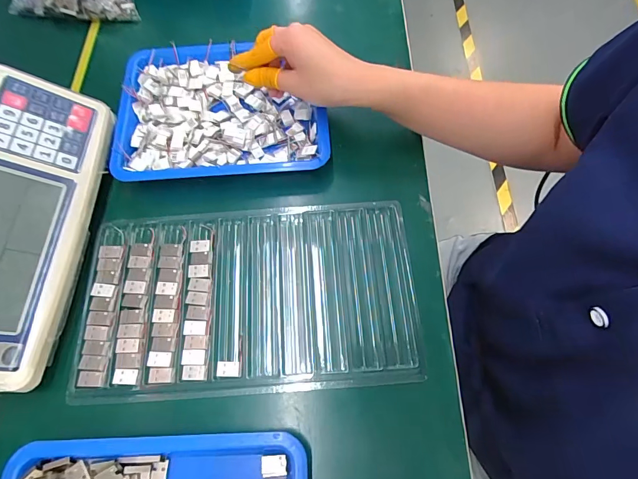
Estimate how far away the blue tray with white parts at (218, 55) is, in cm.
40.5
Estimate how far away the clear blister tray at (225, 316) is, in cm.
34.0
